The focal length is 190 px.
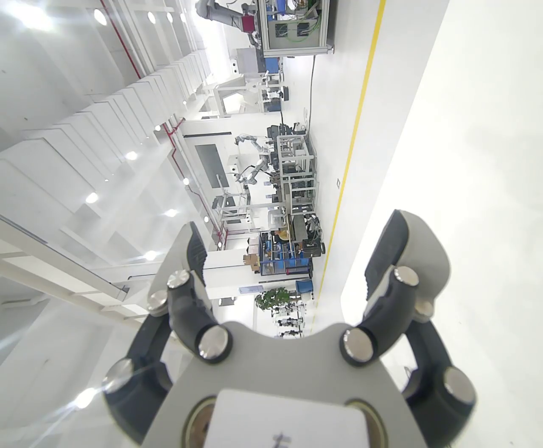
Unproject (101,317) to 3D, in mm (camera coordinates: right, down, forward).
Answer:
(-4378, 2538, 4441)

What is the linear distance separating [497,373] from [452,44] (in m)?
0.388

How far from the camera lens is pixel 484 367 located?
8.91 inches

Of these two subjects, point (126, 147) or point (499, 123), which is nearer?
point (499, 123)

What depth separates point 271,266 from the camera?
5.663m

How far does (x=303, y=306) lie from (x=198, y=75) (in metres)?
7.905

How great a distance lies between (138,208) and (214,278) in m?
2.830

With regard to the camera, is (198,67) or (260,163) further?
(198,67)

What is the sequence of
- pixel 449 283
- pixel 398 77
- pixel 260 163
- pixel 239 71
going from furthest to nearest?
pixel 239 71 → pixel 260 163 → pixel 398 77 → pixel 449 283

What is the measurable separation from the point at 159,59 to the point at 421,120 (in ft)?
22.784

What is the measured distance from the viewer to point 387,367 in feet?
1.512

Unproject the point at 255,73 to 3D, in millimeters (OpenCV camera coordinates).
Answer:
(-964, -4040, 5593)

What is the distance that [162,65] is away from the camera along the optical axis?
4.990 metres

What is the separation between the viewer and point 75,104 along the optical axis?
10.867 ft

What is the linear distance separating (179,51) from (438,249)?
759.9cm

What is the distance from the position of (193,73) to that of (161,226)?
180.36 inches

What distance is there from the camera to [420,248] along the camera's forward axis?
81 millimetres

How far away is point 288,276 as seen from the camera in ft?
18.829

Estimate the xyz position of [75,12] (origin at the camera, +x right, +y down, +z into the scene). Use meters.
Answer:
(-3.643, -3.371, 3.169)

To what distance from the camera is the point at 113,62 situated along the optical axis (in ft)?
12.933

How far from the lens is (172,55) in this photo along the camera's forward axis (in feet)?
17.046

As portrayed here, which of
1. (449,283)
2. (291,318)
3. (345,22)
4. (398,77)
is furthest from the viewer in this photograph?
(291,318)

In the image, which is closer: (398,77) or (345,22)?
(398,77)
